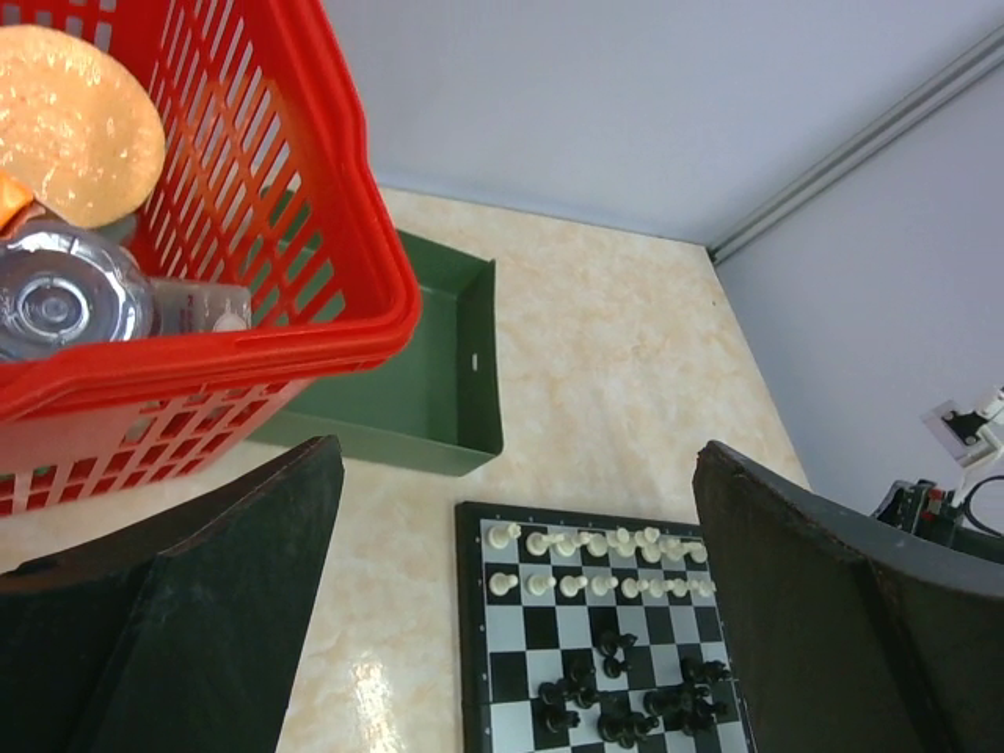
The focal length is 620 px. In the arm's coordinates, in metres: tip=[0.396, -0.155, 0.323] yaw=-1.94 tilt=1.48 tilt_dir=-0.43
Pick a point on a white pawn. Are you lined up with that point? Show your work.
White pawn: pixel (499, 534)
Where the gripper would land if lowered straight down: (241, 647)
Error right in the picture ≈ 0.163 m
Error up in the picture ≈ 0.096 m
Picture right, in the arm's axes = (cos(yaw), sin(yaw)) = (cos(-1.94), sin(-1.94)) = (-0.361, -0.933)
Picture up, in the arm's axes = (-sin(yaw), cos(yaw)) = (0.933, -0.361)
Move = error right × picture right + error up × picture up = 0.163 × (-0.361, -0.933) + 0.096 × (0.933, -0.361) = (0.031, -0.187) m
Goal = tip + move = (0.396, -0.155) + (0.031, -0.187) = (0.427, -0.342) m
Length of the move = √(0.031² + (-0.187)²) = 0.190 m
Lined up (within 0.02 m)? 0.190 ≥ 0.02, so no
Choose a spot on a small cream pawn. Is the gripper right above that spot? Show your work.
Small cream pawn: pixel (538, 584)
Where the gripper would land if lowered straight down: (241, 647)
Error right in the picture ≈ 0.200 m
Error up in the picture ≈ 0.065 m
Picture right, in the arm's axes = (cos(yaw), sin(yaw)) = (cos(-1.94), sin(-1.94)) = (-0.361, -0.933)
Picture up, in the arm's axes = (-sin(yaw), cos(yaw)) = (0.933, -0.361)
Move = error right × picture right + error up × picture up = 0.200 × (-0.361, -0.933) + 0.065 × (0.933, -0.361) = (-0.012, -0.210) m
Goal = tip + move = (0.396, -0.155) + (-0.012, -0.210) = (0.384, -0.365) m
Length of the move = √((-0.012)² + (-0.210)²) = 0.210 m
Lined up (within 0.02 m)? 0.210 ≥ 0.02, so no
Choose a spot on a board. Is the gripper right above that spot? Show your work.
Board: pixel (521, 639)
Where the gripper would land if lowered straight down: (241, 647)
Error right in the picture ≈ 0.190 m
Error up in the picture ≈ 0.024 m
Picture right, in the arm's axes = (cos(yaw), sin(yaw)) = (cos(-1.94), sin(-1.94)) = (-0.361, -0.933)
Picture up, in the arm's axes = (-sin(yaw), cos(yaw)) = (0.933, -0.361)
Move = error right × picture right + error up × picture up = 0.190 × (-0.361, -0.933) + 0.024 × (0.933, -0.361) = (-0.046, -0.186) m
Goal = tip + move = (0.396, -0.155) + (-0.046, -0.186) = (0.350, -0.341) m
Length of the move = √((-0.046)² + (-0.186)²) = 0.192 m
Lined up (within 0.02 m)? 0.192 ≥ 0.02, so no
